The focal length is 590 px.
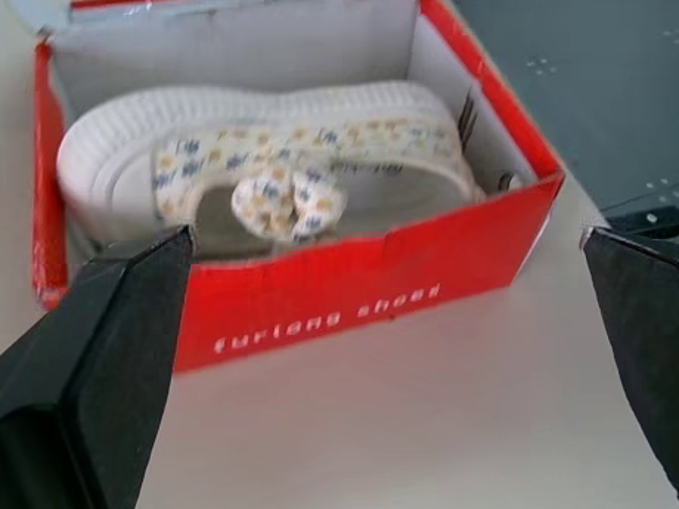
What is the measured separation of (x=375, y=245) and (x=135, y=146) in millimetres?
114

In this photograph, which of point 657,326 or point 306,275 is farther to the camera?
point 306,275

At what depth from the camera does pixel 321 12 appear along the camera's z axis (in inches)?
12.58

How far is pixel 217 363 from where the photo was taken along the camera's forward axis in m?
0.26

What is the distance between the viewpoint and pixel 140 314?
0.08 m

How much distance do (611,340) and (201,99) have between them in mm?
226

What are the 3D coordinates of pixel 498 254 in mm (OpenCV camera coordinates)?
(72, 0, 266)

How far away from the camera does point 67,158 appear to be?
251mm

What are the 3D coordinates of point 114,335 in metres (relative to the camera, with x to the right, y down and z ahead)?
(-0.026, 0.009, 0.069)

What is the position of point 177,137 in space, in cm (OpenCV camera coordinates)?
(-7.2, -5.2, 25.8)

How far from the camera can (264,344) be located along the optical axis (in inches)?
10.09

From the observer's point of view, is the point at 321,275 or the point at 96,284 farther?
the point at 321,275

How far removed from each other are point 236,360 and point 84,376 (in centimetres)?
20.0

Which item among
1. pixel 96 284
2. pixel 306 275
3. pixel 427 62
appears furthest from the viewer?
pixel 427 62

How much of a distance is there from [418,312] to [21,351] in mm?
226

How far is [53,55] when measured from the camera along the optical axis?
0.980ft

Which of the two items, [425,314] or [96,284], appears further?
[425,314]

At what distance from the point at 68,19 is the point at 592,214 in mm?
296

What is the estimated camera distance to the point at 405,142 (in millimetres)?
278

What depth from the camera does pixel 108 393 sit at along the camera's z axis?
0.07 metres

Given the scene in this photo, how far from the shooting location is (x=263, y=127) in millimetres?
272

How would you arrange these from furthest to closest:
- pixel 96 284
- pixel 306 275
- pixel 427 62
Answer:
pixel 427 62
pixel 306 275
pixel 96 284
